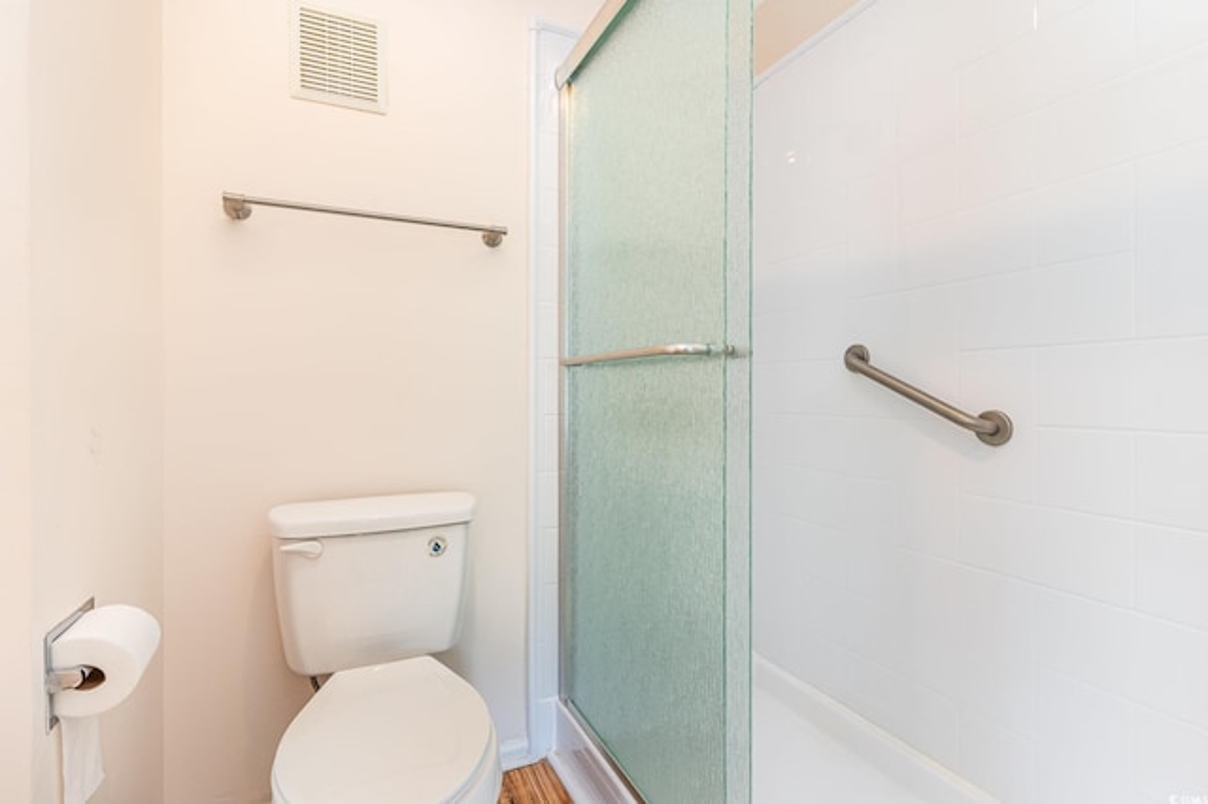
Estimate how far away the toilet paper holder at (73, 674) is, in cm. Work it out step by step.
Endpoints: (91, 596), (49, 731)
Actual size ≈ 18.7 cm
Size in pixels = sqrt((91 - 49)^2 + (731 - 596)^2) = 141 px
Focal length ≈ 590 px
Distance from the camera = focal length * actual size / size in pixels = 590 * 18.7 / 141 = 78.2 cm
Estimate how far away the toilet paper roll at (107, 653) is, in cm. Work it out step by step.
Endpoints: (102, 605), (102, 714)
Actual size ≈ 14.6 cm
Size in pixels = 714 - 605 = 109 px
Distance from the camera = focal length * actual size / size in pixels = 590 * 14.6 / 109 = 79.0 cm
